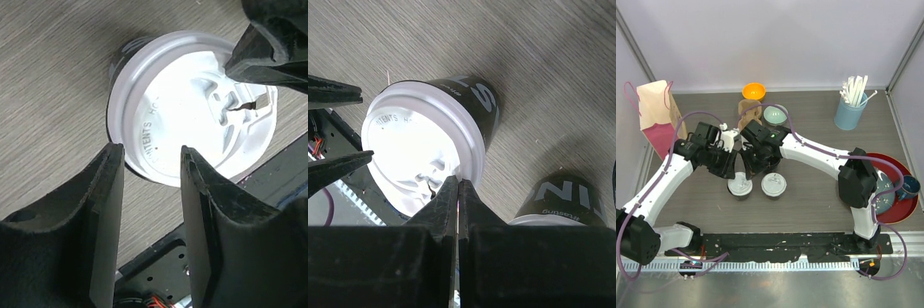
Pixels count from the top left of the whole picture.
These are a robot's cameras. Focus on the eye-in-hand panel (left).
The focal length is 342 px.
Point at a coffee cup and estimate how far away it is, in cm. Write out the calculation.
Pixel: (175, 118)
Edges: (107, 109), (276, 109)
Size in the image = 276 - 107 = 169 px
Real size: about 9.1 cm
Distance = focal length * real size / size in the image = 342 * 9.1 / 169 = 18.4 cm
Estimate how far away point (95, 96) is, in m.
0.271
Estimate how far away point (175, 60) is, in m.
0.157
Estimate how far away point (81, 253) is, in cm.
6.7
